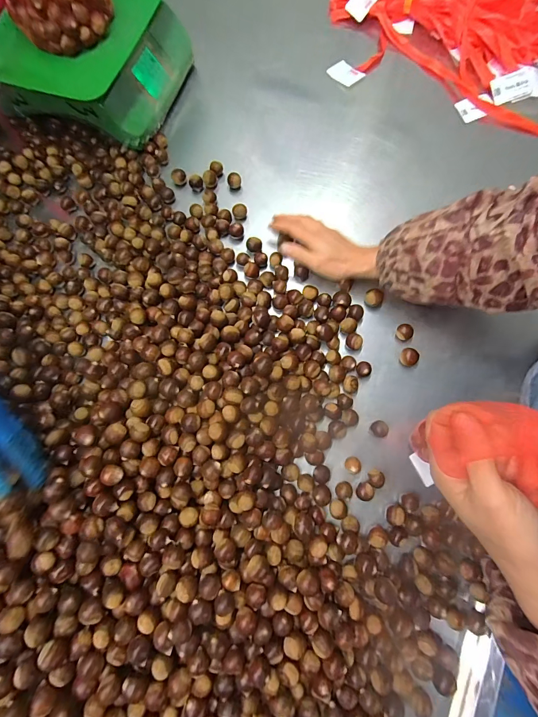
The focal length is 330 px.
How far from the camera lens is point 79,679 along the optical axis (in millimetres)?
340

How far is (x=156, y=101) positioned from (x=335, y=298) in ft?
1.460

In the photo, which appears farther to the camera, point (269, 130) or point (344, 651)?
point (269, 130)

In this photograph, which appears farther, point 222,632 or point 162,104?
point 162,104

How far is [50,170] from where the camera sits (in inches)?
20.97

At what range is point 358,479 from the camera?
430 millimetres

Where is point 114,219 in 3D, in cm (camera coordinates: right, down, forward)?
(-24.0, -21.9, 51.1)

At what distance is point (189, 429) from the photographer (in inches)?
15.71

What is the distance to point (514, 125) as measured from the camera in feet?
1.747

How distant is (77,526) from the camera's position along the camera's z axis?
362 millimetres

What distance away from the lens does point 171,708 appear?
35.6 cm

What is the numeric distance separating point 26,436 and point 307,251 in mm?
408

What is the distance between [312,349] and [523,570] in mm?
302

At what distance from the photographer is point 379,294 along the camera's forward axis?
0.462 m

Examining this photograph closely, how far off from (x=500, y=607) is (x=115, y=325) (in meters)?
0.486

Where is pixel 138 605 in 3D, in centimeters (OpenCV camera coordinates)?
(-13.6, 25.4, 35.4)

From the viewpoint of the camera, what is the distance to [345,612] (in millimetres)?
375

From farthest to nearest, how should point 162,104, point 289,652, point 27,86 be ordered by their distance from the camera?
point 162,104, point 27,86, point 289,652

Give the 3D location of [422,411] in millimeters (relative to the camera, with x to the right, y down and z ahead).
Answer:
(211, 70, 458)

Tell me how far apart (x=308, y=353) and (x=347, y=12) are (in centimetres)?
64.6

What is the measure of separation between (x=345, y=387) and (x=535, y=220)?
0.877ft

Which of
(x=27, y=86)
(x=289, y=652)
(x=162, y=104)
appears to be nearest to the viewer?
(x=289, y=652)

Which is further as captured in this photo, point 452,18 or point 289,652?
point 452,18
